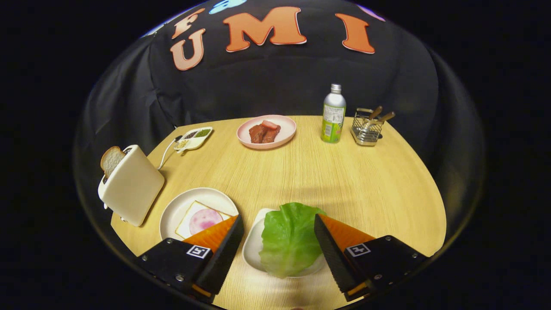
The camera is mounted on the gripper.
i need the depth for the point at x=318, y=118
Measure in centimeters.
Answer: 56.1 centimeters
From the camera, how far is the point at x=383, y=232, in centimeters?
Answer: 18.7 centimeters
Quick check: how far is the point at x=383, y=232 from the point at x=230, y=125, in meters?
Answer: 0.677 meters
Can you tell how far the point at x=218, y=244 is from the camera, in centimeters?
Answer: 8.1 centimeters
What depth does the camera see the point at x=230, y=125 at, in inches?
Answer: 23.1 inches
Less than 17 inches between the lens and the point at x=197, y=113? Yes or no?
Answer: no
